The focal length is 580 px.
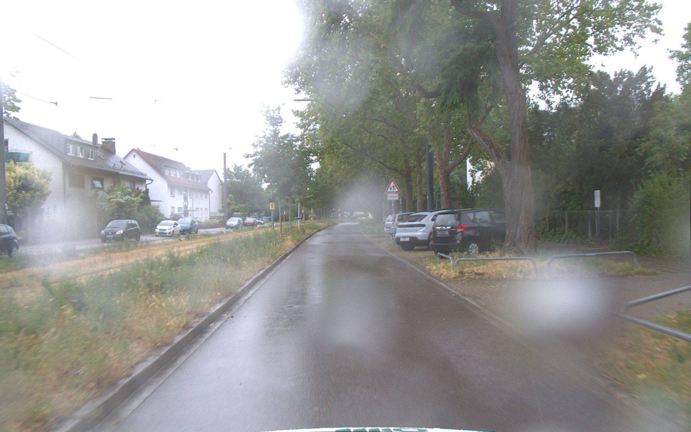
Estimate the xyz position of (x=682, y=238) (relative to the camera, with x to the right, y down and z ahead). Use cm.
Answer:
(885, 65, 1550)

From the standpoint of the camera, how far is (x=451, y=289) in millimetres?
12145

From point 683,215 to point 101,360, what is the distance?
49.7 ft

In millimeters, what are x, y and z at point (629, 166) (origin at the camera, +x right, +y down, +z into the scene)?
(9728, -1514, 20288)

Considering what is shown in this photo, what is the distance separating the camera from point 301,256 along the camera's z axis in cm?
2258

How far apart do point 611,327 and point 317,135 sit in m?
38.1

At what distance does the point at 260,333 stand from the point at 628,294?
20.9ft

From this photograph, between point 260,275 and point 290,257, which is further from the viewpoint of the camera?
point 290,257

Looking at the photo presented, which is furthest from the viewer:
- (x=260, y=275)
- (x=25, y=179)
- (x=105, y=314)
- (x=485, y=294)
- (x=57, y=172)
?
(x=57, y=172)

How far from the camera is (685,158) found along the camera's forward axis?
18044 millimetres

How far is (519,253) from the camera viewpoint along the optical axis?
15.8 metres

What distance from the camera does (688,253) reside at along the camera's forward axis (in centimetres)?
1525

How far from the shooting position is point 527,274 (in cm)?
1299

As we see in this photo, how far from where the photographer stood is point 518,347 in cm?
676

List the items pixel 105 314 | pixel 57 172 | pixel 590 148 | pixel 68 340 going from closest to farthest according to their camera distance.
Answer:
pixel 68 340, pixel 105 314, pixel 590 148, pixel 57 172

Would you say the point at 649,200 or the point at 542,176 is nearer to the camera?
the point at 649,200

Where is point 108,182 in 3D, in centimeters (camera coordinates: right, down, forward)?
(-2591, -303, 6214)

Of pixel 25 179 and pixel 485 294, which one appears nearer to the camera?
pixel 485 294

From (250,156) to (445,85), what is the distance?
16.5 metres

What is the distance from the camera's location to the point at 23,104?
66.6 m

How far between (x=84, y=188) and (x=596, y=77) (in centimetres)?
4947

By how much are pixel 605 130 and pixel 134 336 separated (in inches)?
786

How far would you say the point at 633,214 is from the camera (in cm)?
1868
